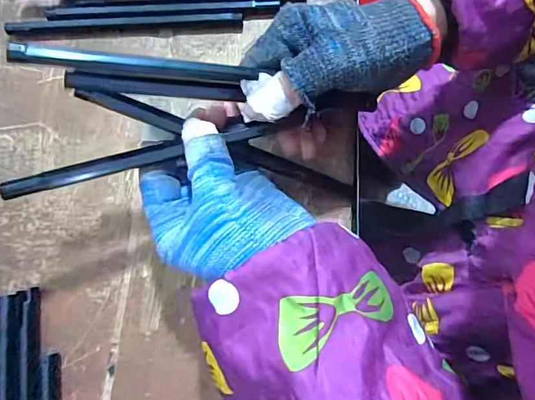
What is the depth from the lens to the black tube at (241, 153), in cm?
27.3
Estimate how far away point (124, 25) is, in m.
0.340
